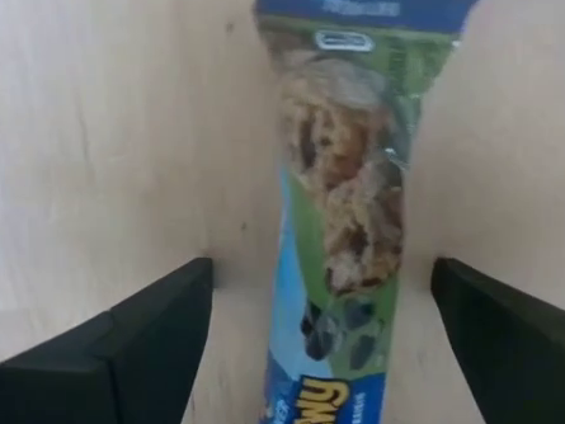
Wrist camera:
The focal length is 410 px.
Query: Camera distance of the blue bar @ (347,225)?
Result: 7.9 cm
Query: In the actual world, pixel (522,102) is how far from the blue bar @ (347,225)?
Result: 4.8 cm
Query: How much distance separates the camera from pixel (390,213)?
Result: 8.0 cm
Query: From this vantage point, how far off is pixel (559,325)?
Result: 6.9 cm
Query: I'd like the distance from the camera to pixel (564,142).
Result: 8.9 cm
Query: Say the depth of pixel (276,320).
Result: 8.9 cm
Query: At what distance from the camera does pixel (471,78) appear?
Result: 8.7 cm
